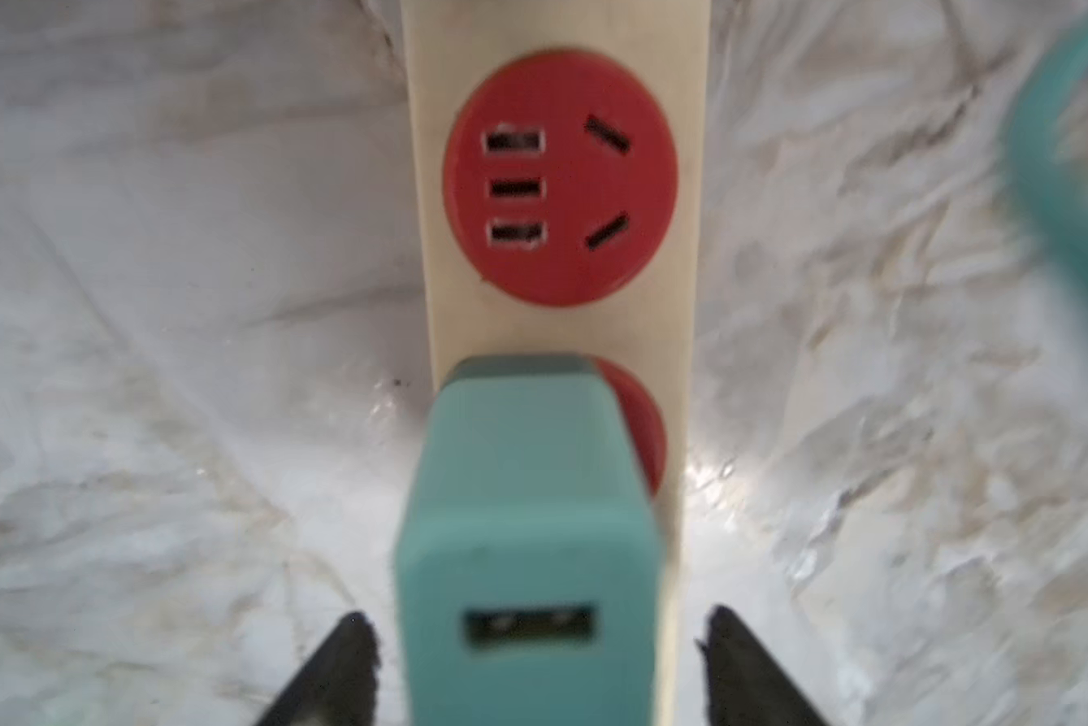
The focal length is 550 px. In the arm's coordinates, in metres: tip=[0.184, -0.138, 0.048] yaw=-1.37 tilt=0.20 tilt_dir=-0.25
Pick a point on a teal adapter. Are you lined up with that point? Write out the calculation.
Teal adapter: at (530, 549)
Where the gripper would land: (526, 498)
Gap right in the image ≈ -0.004 m
Gap up in the image ≈ 0.044 m, ignoring height (the point only appears below the landing spot because of the viewpoint)
Image right, in the arm's axes = (cos(yaw), sin(yaw)) = (cos(-1.37), sin(-1.37)) = (0.199, -0.980)
Image up, in the arm's axes = (-sin(yaw), cos(yaw)) = (0.980, 0.199)
Move = gap right × image right + gap up × image up = -0.004 × (0.199, -0.980) + 0.044 × (0.980, 0.199) = (0.042, 0.013) m
Target = tip + move = (0.184, -0.138) + (0.042, 0.013) = (0.226, -0.125) m
Distance to move = √(0.042² + 0.013²) = 0.044 m
Lined up (within 0.02 m)? 0.044 ≥ 0.02, so no
